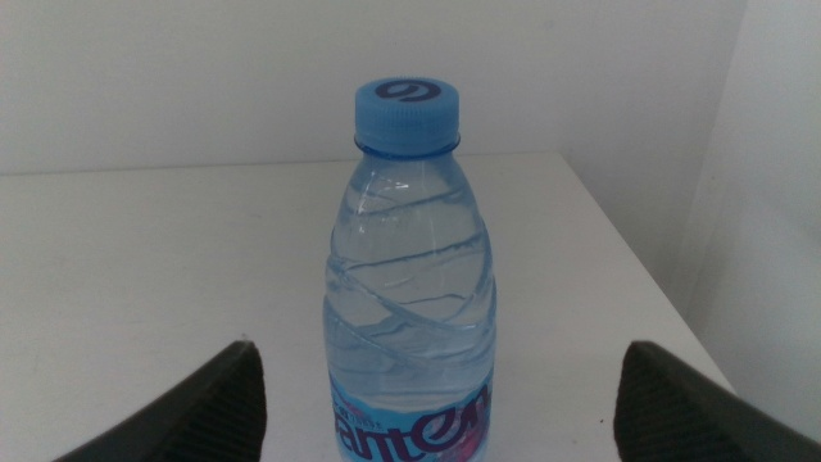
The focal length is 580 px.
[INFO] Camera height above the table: 22.3 cm
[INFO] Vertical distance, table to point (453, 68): 8.6 cm
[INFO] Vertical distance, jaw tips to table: 13.6 cm
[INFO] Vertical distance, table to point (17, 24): 12.9 cm
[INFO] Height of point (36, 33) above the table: 12.1 cm
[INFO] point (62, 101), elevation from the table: 6.5 cm
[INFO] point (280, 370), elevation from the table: 0.0 cm
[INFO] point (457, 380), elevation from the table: 7.3 cm
